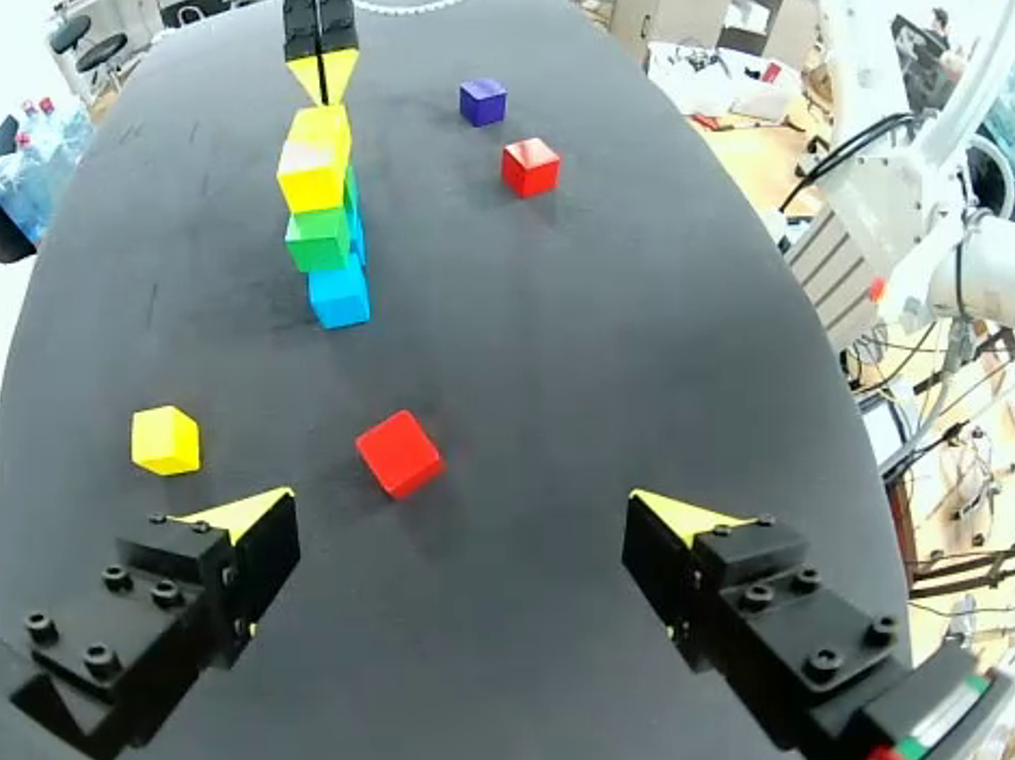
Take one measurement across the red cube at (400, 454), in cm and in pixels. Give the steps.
Actual size ≈ 3.2 cm
Endpoints: (373, 473), (428, 436)
Size in pixels = √((428 − 373)² + (473 − 436)²) = 66 px
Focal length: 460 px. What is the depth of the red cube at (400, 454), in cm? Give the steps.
Distance = focal length × actual size ÷ size in pixels = 460 × 3.2 ÷ 66 = 22.3 cm
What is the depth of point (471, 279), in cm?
28.9
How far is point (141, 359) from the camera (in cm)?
25.7
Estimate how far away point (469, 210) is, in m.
0.318
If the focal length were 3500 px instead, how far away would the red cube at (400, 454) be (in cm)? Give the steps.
Distance = focal length × actual size ÷ size in pixels = 3500 × 3.2 ÷ 66 = 169.7 cm
